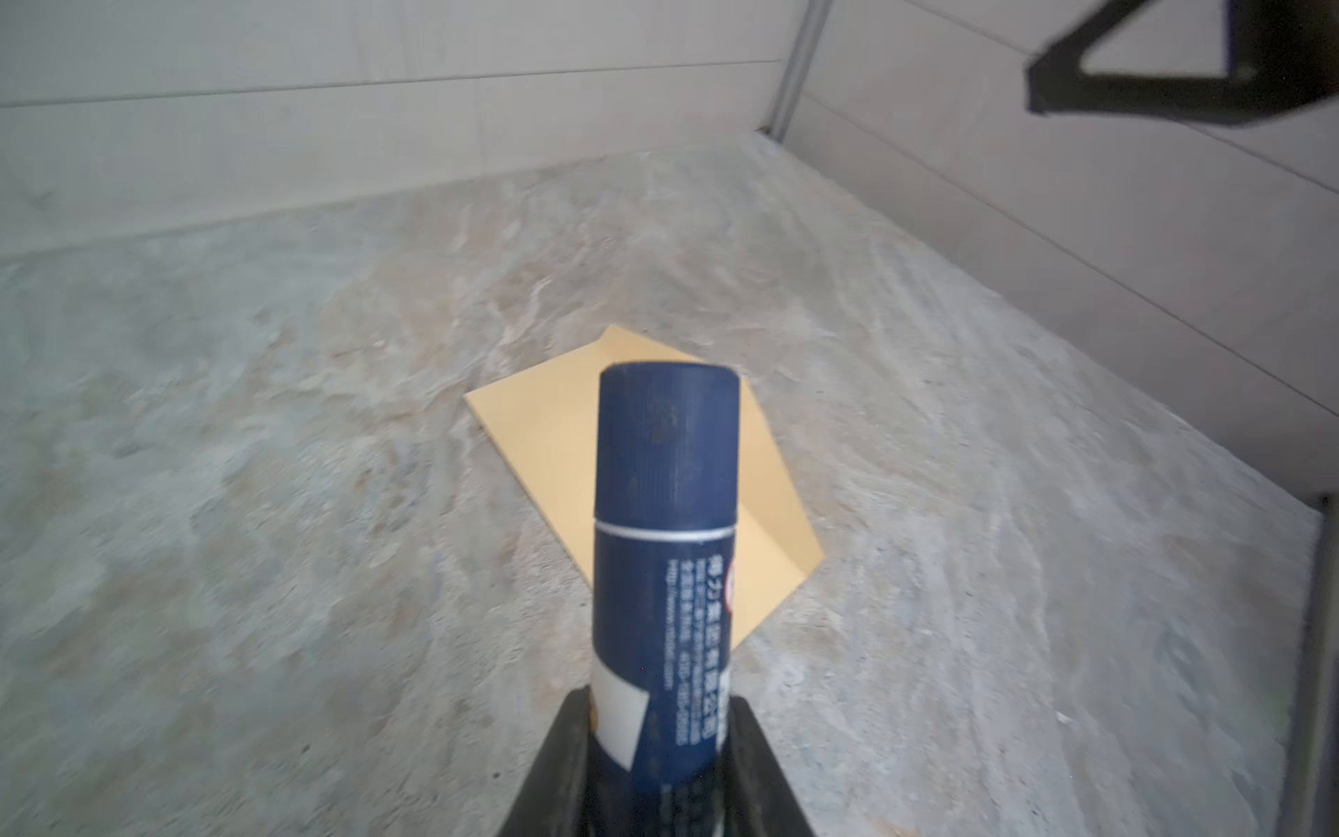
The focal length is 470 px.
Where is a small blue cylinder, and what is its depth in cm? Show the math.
Location: (662, 722)
Opposite edges: (594, 598), (732, 602)
Apparent span = sqrt((732 - 594)^2 + (602 - 598)^2) = 138 px
True span: about 2.1 cm
Depth = focal length * true span / apparent span = 470 * 2.1 / 138 = 7.2 cm
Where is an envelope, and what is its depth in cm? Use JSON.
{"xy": [537, 411], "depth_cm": 32.0}
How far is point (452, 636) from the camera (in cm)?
23.4
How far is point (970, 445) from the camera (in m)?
0.383
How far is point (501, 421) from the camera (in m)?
0.309
